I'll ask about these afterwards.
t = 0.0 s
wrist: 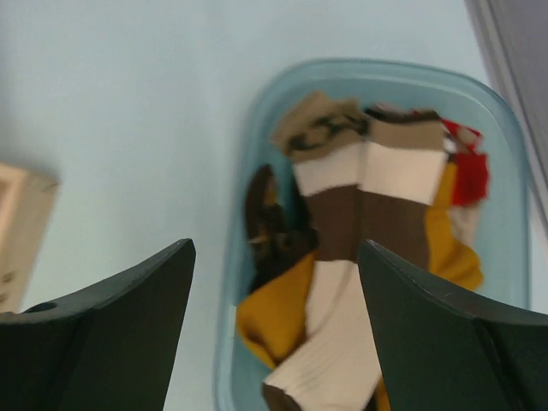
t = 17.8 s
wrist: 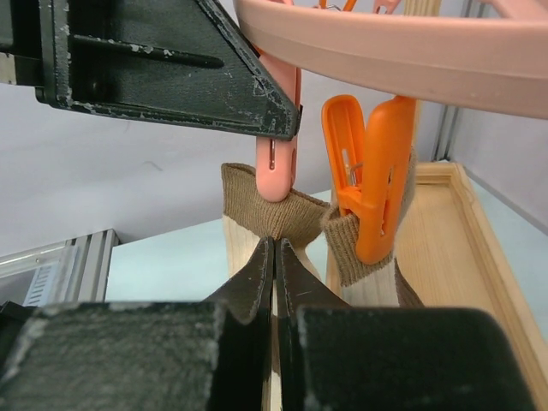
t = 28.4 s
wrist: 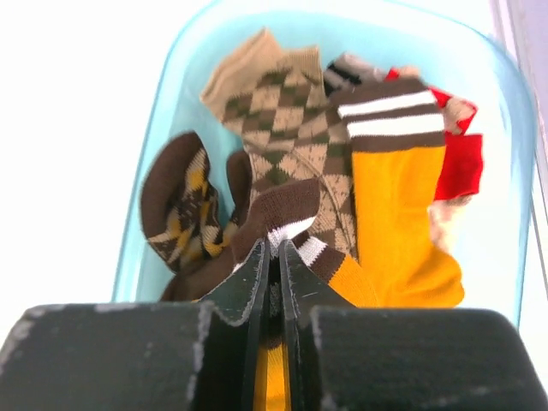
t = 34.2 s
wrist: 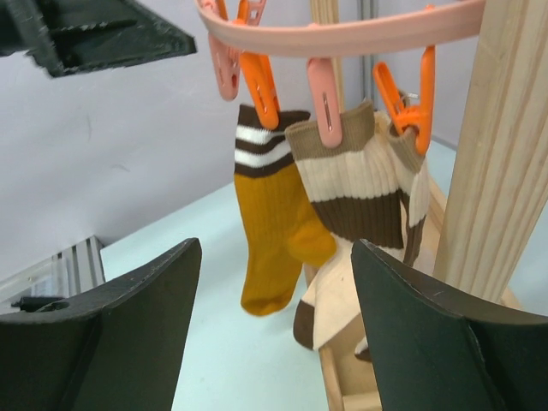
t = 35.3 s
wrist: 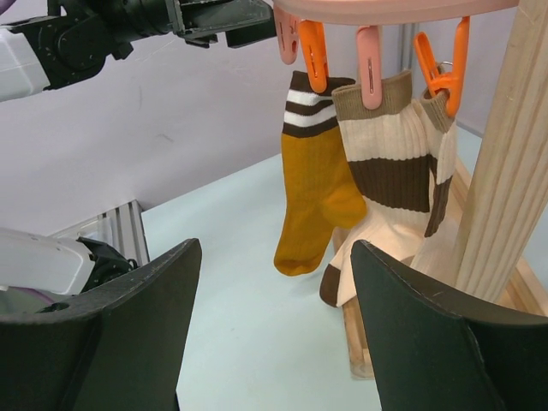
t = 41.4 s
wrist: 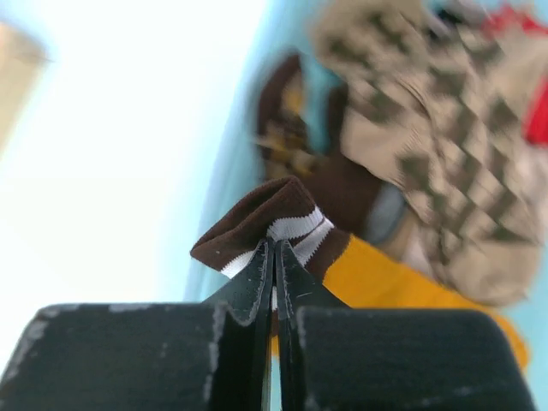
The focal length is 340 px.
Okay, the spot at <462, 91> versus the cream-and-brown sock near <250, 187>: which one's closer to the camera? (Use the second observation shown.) spot at <462, 91>
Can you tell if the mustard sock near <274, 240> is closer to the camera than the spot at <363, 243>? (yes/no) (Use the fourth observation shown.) No
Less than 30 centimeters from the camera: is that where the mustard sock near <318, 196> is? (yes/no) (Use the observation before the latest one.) No
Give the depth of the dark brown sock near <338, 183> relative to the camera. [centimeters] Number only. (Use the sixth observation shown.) 22.1
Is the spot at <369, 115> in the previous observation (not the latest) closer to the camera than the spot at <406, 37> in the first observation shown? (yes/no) Yes
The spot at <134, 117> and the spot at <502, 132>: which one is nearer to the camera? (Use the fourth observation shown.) spot at <502, 132>
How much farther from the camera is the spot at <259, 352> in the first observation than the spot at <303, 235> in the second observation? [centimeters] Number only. 13.0
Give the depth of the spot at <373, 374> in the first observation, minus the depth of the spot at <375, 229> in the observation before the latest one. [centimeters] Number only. -10.2
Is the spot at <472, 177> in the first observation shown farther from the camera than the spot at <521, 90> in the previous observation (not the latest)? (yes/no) Yes
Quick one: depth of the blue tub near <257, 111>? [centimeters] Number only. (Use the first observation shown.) 30.6
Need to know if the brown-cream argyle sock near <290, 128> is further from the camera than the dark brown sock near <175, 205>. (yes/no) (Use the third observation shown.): Yes
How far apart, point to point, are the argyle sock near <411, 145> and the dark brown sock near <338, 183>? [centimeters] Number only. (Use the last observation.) 5.2
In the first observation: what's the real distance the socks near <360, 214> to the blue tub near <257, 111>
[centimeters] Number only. 13.1
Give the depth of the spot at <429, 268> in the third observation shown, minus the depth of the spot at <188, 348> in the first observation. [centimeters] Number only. -9.9
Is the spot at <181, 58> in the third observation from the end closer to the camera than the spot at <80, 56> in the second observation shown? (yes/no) No
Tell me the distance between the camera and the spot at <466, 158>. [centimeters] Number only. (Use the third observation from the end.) 16.2
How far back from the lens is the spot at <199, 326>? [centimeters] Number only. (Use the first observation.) 34.9
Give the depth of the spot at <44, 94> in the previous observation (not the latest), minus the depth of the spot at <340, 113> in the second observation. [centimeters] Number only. 45.9
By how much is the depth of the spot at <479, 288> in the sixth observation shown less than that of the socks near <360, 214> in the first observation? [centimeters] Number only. 4.3
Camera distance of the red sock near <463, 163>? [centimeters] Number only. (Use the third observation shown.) 24.2
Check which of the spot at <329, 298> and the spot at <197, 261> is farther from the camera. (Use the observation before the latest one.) spot at <329, 298>
